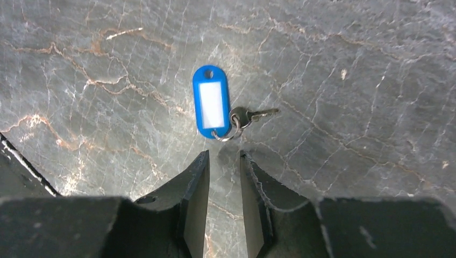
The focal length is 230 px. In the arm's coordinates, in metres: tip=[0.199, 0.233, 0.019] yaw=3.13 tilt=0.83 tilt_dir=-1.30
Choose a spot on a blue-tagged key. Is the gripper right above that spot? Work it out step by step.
Blue-tagged key: at (209, 77)
Where the gripper would land: (229, 152)
Error right in the picture ~ -0.013 m
Error up in the picture ~ 0.051 m
Picture right, in the arm's axes = (cos(yaw), sin(yaw)) = (cos(3.13), sin(3.13)) = (-1.000, 0.012)
Picture up, in the arm's axes = (-sin(yaw), cos(yaw)) = (-0.012, -1.000)
Move = error right * picture right + error up * picture up = -0.013 * (-1.000, 0.012) + 0.051 * (-0.012, -1.000) = (0.012, -0.051) m
Target = tip + move = (0.199, 0.233) + (0.012, -0.051) = (0.211, 0.182) m
Length of the move = sqrt(0.012**2 + (-0.051)**2) = 0.052 m
Lined up (within 0.02 m)? 0.052 >= 0.02, so no
